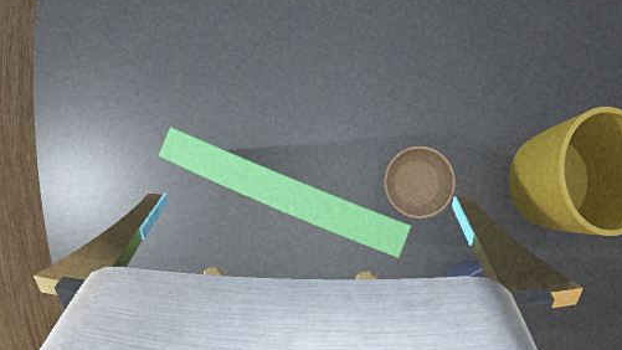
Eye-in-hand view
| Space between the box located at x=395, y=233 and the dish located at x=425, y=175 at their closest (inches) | 0.4 |
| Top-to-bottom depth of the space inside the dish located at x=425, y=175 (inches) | 0.8 |
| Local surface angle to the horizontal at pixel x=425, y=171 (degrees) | 1 |
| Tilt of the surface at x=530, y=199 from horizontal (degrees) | 88 |
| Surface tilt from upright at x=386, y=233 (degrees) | 90 |
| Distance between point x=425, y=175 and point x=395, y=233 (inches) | 5.8 |
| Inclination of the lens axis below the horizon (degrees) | 83 |
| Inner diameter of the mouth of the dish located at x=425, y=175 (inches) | 2.5 |
